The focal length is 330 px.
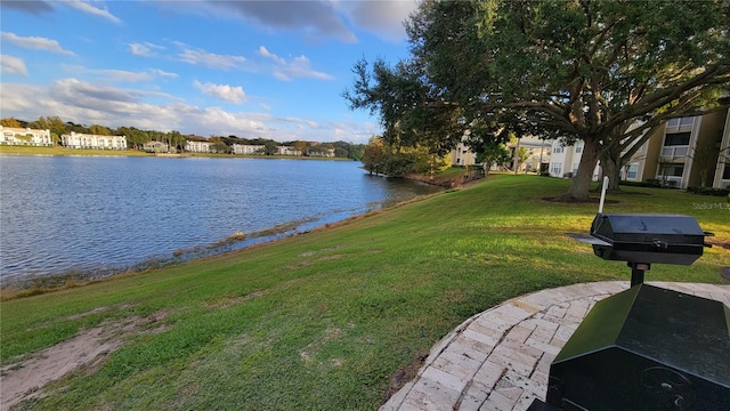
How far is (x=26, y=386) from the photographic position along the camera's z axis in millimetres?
3887

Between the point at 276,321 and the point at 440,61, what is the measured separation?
29.6 feet

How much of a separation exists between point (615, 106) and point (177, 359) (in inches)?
594

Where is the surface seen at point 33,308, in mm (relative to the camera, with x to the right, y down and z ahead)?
(-7640, 2380, 7688)

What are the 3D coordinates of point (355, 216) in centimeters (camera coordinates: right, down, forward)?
(-63, 70, 2158)

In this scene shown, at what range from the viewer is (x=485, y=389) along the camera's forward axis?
262 centimetres

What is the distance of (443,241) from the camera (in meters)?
8.05

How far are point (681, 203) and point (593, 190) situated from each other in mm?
5354

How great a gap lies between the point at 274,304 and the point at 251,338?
1.07 meters

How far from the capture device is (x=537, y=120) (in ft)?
47.4

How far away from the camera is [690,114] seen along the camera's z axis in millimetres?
14117

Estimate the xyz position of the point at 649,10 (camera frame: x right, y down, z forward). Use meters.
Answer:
(6.43, -4.39, 7.53)

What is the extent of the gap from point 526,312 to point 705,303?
9.74ft

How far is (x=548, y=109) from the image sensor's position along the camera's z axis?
12.7 m

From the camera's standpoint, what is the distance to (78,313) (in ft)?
21.4

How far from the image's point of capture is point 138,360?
3.87 meters

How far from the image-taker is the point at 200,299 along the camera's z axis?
19.9ft

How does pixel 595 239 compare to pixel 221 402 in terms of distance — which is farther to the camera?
pixel 221 402

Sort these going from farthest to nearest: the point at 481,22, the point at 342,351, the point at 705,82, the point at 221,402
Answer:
1. the point at 705,82
2. the point at 481,22
3. the point at 342,351
4. the point at 221,402

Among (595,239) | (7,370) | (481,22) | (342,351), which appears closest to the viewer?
(595,239)

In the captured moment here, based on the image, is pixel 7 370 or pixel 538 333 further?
pixel 7 370

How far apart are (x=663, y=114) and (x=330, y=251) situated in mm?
14673

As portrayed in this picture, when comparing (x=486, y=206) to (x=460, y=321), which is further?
(x=486, y=206)
